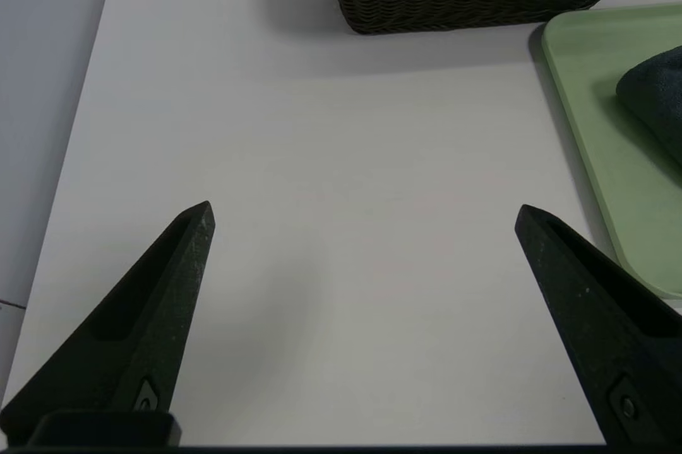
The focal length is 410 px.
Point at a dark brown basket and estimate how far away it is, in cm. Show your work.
Location: (443, 17)
Edge pixels: (345, 17), (553, 17)
Span in the image = 553 - 345 = 208 px
Actual span: about 19.6 cm
Distance from the camera = focal length * actual span / span in the image = 410 * 19.6 / 208 = 38.6 cm
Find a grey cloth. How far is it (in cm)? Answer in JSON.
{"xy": [676, 90], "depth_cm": 28.8}
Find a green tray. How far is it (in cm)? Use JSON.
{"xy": [670, 227], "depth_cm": 29.1}
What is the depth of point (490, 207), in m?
0.308
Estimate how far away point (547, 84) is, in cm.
35.3
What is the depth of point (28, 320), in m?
0.292
